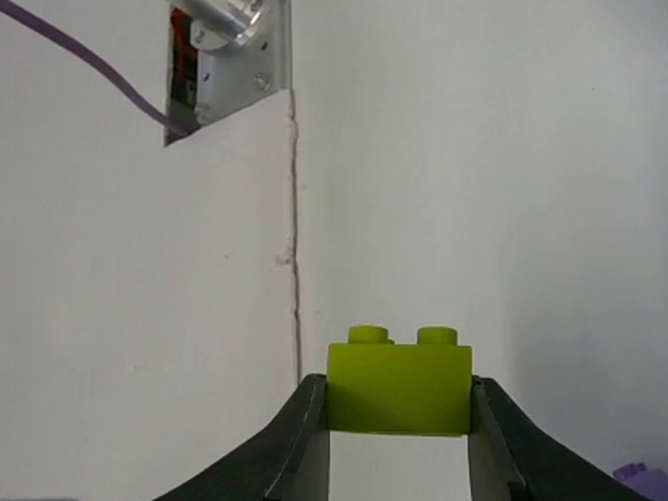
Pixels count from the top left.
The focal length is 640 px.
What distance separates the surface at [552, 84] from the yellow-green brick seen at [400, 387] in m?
0.249 m
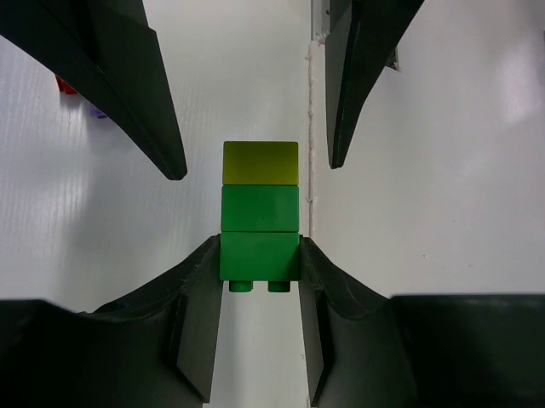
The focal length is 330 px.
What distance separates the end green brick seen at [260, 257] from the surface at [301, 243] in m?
0.018 m
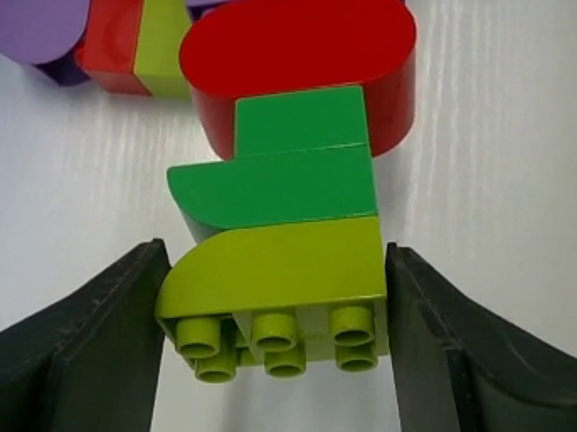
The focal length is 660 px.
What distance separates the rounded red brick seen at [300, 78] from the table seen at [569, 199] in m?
0.139 m
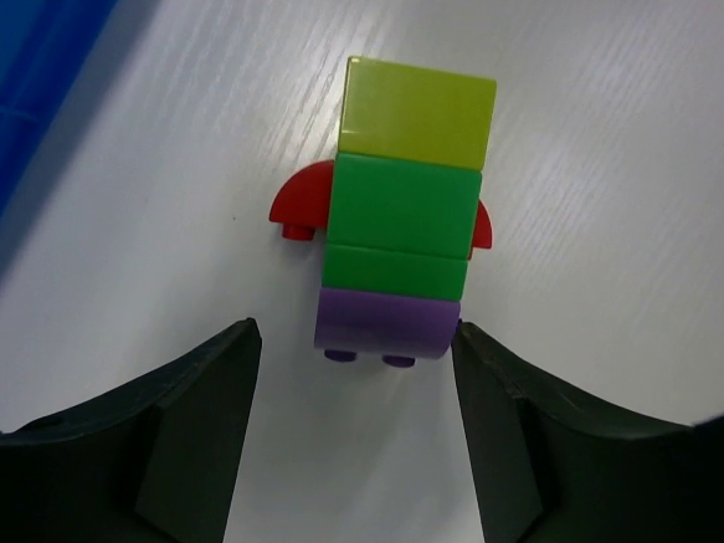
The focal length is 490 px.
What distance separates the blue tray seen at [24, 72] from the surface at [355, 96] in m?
0.097 m
